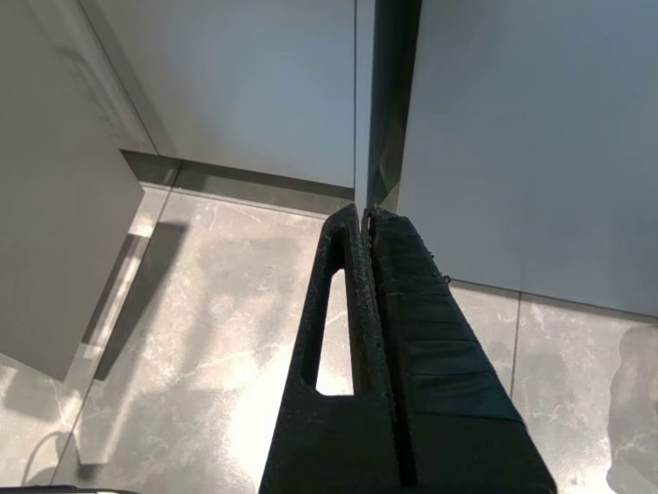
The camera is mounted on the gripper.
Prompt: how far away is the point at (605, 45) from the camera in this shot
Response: 0.417 metres

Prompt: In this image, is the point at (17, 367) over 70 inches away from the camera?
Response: no

